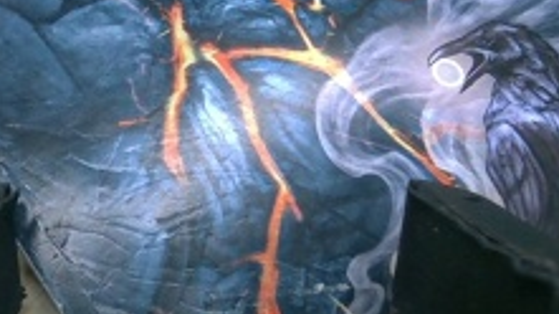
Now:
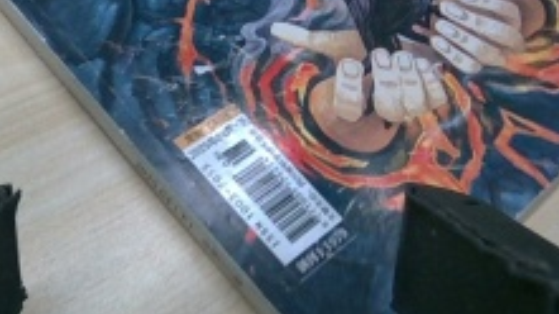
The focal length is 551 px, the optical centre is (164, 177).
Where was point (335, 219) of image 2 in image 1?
out of view
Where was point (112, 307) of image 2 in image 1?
out of view
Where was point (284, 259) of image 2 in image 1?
out of view
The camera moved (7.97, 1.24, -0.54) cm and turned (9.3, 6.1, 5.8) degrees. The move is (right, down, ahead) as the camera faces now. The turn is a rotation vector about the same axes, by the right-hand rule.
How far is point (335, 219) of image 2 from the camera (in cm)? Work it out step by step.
In image 1: out of view, so can't triangulate
Estimated depth ≈ 13.5 cm
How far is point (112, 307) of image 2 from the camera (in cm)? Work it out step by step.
In image 1: out of view, so can't triangulate
Estimated depth ≈ 12.0 cm
